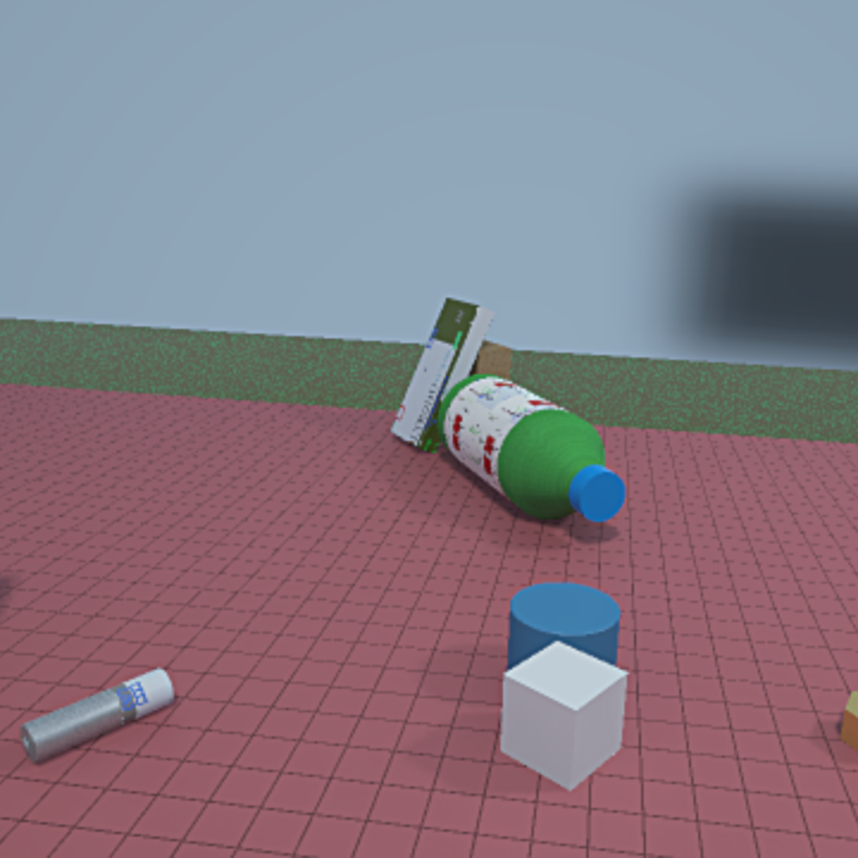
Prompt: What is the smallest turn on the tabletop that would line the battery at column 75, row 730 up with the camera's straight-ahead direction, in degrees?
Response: 46

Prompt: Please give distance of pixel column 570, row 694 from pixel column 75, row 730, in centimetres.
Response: 18

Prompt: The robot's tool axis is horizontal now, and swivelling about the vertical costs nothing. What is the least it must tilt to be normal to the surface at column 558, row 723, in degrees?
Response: 0

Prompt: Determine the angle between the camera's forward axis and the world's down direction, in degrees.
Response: 74

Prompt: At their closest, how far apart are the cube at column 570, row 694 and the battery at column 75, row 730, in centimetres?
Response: 13

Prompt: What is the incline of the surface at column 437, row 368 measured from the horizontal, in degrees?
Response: 65

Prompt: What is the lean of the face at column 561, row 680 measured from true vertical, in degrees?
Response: 90

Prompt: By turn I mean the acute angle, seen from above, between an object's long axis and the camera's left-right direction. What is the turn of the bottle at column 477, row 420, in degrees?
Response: 70

